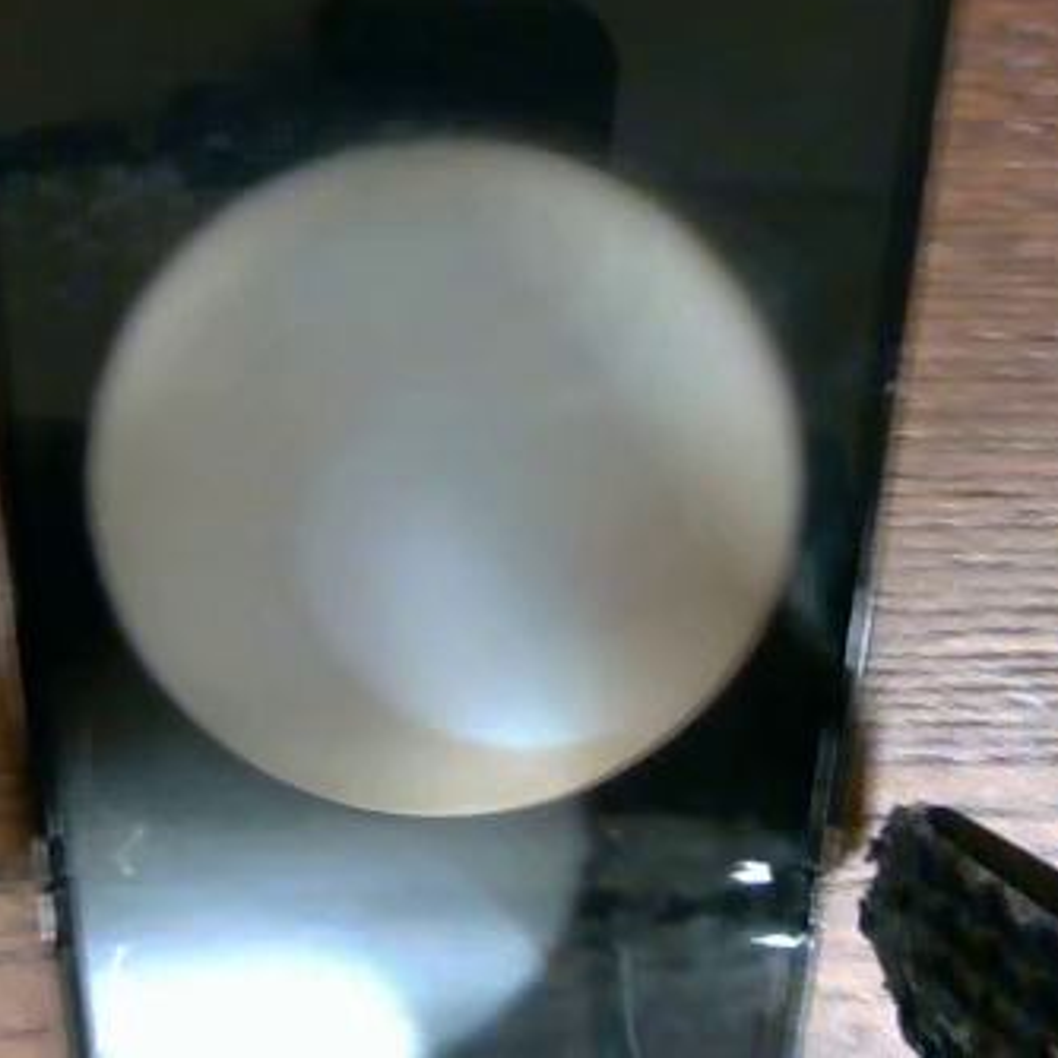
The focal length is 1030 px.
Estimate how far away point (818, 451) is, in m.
0.090
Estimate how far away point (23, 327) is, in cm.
8.4
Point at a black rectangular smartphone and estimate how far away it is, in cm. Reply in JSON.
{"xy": [197, 49], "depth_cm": 7.8}
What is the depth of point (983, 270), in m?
0.087
